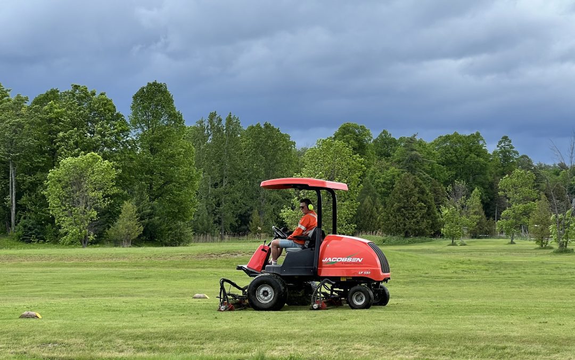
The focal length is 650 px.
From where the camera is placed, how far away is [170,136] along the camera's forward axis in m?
72.4

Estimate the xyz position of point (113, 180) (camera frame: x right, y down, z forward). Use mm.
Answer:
(-17824, 55, 66938)

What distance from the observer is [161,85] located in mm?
71375

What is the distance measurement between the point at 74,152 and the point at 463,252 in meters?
39.0

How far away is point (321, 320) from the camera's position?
43.3 feet

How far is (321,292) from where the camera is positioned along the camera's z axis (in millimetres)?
15852

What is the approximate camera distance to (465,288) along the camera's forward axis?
2439 centimetres

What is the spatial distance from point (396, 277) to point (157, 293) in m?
12.5

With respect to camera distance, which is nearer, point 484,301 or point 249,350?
point 249,350

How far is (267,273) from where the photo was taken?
15477 mm

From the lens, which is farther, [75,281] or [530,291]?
[75,281]

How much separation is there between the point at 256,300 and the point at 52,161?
199 feet

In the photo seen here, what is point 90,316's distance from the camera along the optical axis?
46.0ft

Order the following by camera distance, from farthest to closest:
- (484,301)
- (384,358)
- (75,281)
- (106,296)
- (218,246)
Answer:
(218,246), (75,281), (106,296), (484,301), (384,358)

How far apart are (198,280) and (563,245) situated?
1585 inches

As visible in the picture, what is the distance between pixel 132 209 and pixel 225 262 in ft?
84.2

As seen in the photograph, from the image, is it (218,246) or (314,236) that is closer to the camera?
(314,236)

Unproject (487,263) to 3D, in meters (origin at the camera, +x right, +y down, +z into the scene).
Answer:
(11.82, 4.93, 38.50)

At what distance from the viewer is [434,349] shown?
416 inches

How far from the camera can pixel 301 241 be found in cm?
1556

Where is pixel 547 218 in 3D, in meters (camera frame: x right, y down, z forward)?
(25.95, 3.82, 65.12)

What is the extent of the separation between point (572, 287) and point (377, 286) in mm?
13401

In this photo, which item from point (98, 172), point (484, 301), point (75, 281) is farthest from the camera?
point (98, 172)
